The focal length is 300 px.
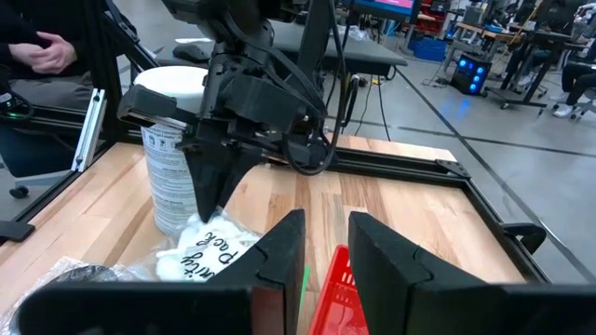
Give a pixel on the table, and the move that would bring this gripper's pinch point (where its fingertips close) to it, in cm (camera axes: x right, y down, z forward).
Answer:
[112,205], offset (-29.4, 3.7, 35.0)

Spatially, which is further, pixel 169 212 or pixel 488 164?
pixel 488 164

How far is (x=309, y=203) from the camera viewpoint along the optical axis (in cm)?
53.4

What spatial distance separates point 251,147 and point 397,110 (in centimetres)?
360.5

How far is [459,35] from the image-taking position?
4.994 m

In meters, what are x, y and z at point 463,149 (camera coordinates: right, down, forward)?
(1.636, -0.191, 2.975)

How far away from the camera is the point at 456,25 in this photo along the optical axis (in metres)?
4.855

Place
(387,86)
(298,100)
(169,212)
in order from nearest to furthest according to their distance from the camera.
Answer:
(298,100) → (169,212) → (387,86)

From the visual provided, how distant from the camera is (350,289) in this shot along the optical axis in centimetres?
39.3

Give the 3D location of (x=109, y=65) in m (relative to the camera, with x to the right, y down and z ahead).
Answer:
(-0.330, -0.180, 0.525)

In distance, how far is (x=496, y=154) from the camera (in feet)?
9.783

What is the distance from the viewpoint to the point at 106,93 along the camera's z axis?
548 millimetres

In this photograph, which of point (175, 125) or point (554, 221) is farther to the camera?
point (554, 221)

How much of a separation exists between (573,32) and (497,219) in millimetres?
4656

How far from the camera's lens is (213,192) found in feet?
0.904

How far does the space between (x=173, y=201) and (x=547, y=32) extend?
4.983m

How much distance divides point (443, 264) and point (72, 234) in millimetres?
480

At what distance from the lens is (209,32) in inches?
10.01
